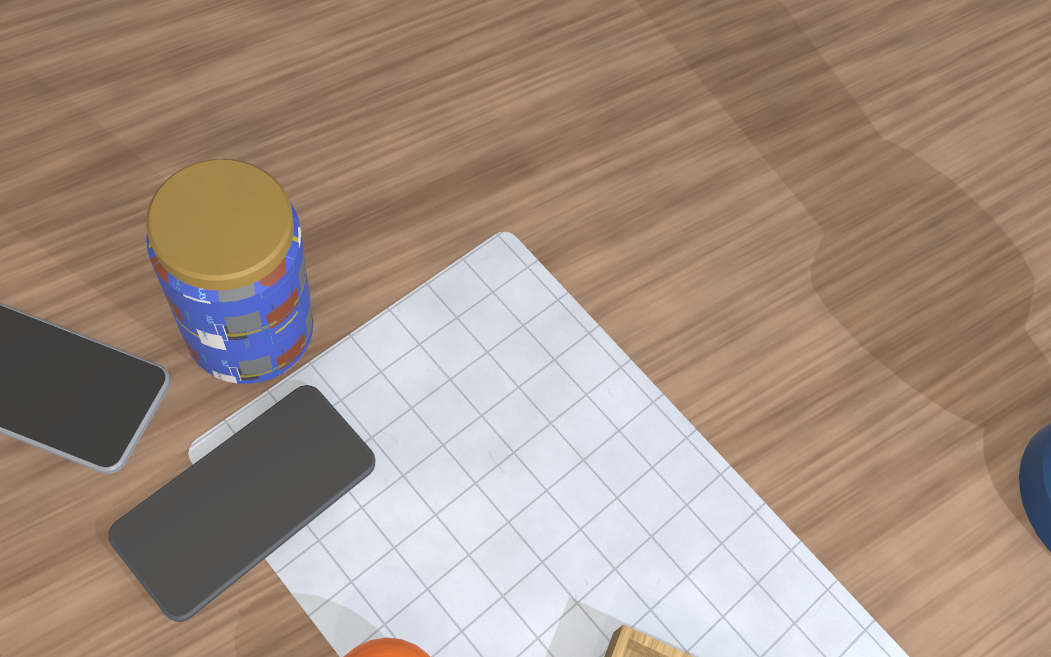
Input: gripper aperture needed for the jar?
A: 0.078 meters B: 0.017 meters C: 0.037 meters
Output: A: 0.078 meters
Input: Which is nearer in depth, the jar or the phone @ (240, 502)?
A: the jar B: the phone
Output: A: the jar
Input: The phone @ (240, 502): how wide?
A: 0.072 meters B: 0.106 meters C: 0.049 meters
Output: A: 0.072 meters
